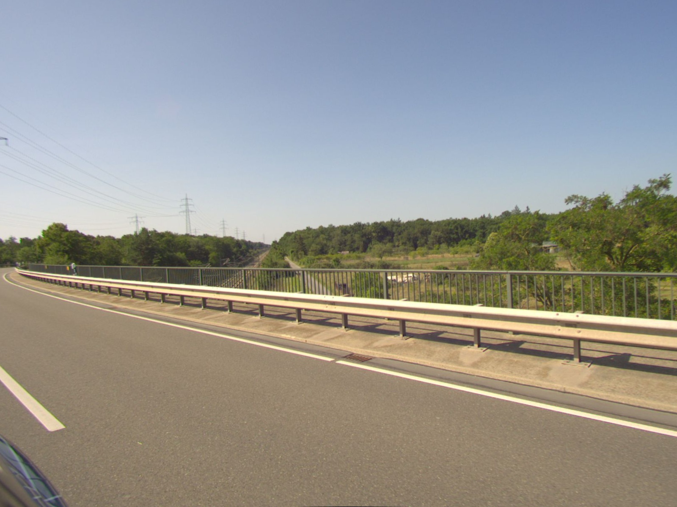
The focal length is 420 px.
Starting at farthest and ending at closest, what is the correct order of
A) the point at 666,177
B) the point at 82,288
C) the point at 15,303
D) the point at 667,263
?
the point at 82,288, the point at 15,303, the point at 666,177, the point at 667,263

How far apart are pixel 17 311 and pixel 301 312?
31.5 feet

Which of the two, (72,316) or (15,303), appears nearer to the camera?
(72,316)

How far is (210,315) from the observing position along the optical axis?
10.5 meters

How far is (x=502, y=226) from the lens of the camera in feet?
52.4

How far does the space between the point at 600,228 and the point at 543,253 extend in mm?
3714

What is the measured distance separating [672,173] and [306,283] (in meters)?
10.8

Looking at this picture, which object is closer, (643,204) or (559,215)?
(643,204)

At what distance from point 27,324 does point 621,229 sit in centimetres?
1486

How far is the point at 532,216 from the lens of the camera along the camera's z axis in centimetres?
1468

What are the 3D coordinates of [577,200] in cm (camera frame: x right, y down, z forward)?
(688, -150, 1192)

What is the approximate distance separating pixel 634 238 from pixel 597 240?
0.84 metres

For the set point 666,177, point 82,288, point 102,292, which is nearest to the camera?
point 666,177

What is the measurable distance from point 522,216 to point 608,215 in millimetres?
5468

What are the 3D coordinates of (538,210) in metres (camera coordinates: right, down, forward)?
(7.02, -1.46, 14.58)

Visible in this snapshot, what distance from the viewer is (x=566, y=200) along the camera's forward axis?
39.3 ft

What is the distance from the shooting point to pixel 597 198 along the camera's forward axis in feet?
37.9

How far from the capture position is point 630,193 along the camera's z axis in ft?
39.7

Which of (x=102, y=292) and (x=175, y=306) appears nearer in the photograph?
(x=175, y=306)

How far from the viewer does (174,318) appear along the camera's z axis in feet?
35.6

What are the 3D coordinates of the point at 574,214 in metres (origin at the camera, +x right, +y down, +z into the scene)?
(6.61, -1.06, 11.61)

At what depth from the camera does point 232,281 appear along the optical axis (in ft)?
39.2

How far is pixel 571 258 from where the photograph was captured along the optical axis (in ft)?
44.9
